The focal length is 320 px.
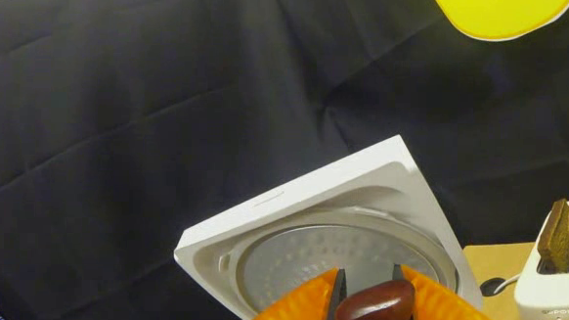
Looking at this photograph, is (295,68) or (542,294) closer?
(542,294)

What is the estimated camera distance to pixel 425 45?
1.732ft

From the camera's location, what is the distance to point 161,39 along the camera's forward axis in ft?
2.60

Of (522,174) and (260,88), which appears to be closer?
(522,174)

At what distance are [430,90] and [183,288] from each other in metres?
0.94

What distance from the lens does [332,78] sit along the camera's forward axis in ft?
2.65

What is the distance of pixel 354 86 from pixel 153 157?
1.985 ft

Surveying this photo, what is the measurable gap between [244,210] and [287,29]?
0.84 metres

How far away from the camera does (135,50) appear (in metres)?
0.83

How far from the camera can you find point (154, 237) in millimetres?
885

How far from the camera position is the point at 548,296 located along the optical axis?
0.20 metres

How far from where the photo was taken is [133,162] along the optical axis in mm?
868

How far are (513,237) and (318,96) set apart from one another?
67.0cm

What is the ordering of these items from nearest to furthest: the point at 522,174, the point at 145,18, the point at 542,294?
the point at 542,294, the point at 522,174, the point at 145,18

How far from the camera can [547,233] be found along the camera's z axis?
0.24 m

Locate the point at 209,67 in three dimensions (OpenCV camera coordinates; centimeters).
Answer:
(-22.7, -29.3, 85.4)

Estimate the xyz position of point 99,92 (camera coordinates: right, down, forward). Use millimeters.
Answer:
(-591, -211, 826)

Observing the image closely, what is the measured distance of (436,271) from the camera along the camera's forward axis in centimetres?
18.9

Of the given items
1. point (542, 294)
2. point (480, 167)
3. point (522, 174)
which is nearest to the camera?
point (542, 294)

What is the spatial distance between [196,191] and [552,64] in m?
0.84

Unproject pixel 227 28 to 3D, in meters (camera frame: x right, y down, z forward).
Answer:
(-0.198, -0.445, 0.883)

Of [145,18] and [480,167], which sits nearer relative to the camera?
[480,167]

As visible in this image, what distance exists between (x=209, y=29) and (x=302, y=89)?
36.2 centimetres
